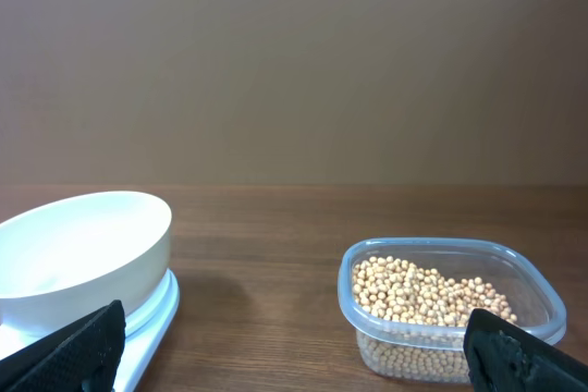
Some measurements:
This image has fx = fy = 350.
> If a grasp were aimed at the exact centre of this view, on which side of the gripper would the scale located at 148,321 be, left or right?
left
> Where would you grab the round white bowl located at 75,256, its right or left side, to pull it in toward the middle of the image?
right
